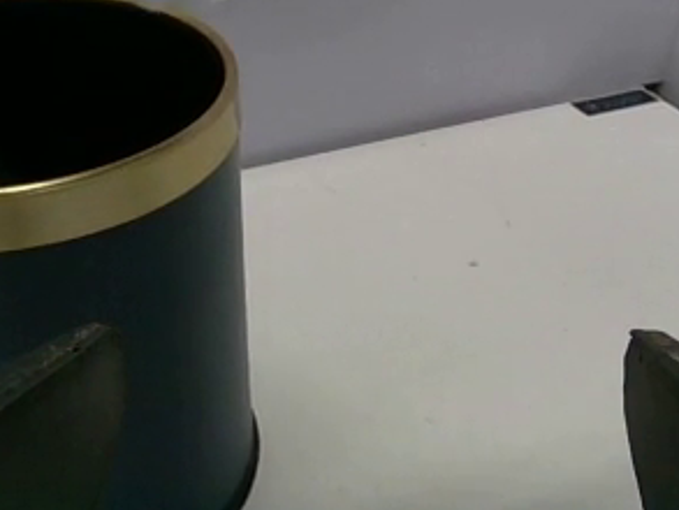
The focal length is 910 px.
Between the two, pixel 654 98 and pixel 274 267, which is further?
pixel 654 98

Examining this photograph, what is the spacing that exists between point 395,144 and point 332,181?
100 millimetres

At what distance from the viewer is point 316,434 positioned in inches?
24.01

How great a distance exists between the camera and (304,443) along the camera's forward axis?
604 millimetres

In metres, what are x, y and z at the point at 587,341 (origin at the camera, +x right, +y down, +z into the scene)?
(0.192, 0.067, 0.693)

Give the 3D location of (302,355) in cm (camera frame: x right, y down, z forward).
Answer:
(-2.6, 7.4, 67.2)

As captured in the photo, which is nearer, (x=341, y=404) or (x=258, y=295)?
(x=341, y=404)

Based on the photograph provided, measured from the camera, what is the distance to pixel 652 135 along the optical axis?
96.9 centimetres

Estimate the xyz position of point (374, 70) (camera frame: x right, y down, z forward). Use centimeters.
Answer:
(3.5, -18.1, 89.3)

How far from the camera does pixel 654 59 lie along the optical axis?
1.07m

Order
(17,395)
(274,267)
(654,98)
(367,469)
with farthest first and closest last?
(654,98)
(274,267)
(367,469)
(17,395)

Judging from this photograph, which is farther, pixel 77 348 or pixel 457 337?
pixel 457 337

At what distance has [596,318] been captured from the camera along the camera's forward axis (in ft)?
2.35

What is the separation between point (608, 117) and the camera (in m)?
1.00

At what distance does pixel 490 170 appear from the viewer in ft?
2.95

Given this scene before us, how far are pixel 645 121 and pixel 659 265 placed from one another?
11.02 inches

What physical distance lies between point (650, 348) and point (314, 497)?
18.12 inches

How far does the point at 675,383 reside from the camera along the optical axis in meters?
0.12

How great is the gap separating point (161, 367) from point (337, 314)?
0.28 metres

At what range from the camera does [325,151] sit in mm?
912

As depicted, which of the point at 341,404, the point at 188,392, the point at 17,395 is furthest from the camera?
the point at 341,404

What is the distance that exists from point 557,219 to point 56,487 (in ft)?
2.45

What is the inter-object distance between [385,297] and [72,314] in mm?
368
